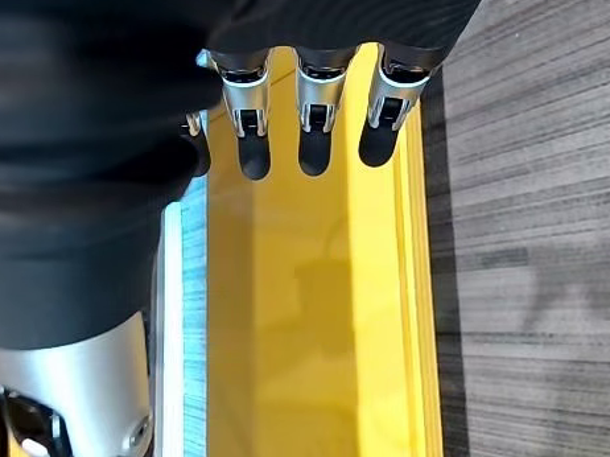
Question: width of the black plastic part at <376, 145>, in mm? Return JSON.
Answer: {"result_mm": 14}

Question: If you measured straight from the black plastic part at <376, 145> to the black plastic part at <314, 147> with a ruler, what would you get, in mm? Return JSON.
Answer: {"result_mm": 28}

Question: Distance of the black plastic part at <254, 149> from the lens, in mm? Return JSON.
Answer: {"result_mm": 177}

